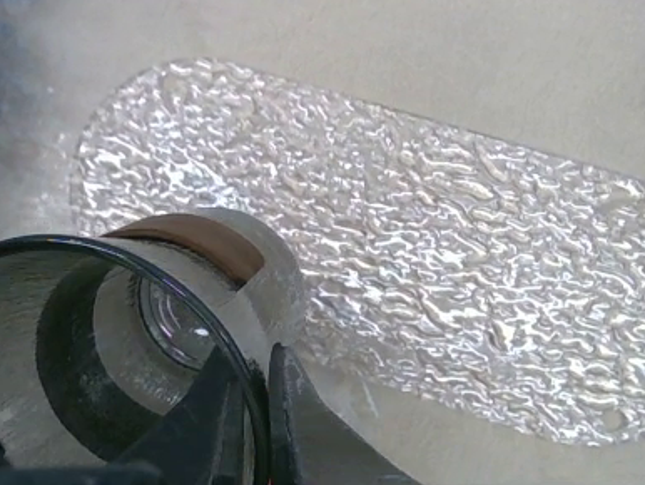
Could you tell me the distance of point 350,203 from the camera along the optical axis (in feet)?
0.98

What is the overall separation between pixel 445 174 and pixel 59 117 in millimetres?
183

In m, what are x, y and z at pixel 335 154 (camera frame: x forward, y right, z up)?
(0.301, 0.005, 0.039)

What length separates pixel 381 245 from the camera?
29.4 centimetres

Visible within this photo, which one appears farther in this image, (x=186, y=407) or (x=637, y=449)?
(x=637, y=449)

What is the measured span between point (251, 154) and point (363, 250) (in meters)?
0.07

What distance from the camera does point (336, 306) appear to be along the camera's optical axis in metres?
0.29

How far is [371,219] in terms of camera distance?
29.6 cm

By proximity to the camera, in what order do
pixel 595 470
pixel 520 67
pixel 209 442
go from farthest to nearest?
pixel 520 67 → pixel 595 470 → pixel 209 442

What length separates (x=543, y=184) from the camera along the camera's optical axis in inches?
11.61

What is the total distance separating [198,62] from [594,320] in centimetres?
21.0

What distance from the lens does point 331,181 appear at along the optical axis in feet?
0.98

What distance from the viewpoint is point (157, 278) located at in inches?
5.01

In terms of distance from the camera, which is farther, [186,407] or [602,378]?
[602,378]

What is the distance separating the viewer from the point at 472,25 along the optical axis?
30.6 centimetres

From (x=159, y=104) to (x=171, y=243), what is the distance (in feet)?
0.54

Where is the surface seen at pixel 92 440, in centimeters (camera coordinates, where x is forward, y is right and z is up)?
(17.6, -6.4, -5.5)

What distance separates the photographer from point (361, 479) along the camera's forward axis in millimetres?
35

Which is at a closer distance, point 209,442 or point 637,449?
point 209,442

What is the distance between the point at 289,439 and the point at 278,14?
0.850 ft

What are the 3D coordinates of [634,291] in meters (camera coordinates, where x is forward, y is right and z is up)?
(0.288, 0.131, -0.021)

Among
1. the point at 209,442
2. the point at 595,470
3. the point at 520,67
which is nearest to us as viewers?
the point at 209,442

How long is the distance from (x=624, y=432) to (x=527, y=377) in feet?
0.15
